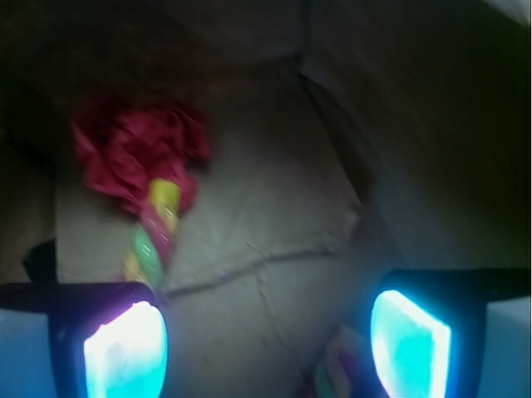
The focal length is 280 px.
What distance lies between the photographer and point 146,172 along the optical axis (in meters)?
0.133

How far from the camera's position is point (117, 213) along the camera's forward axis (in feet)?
0.480
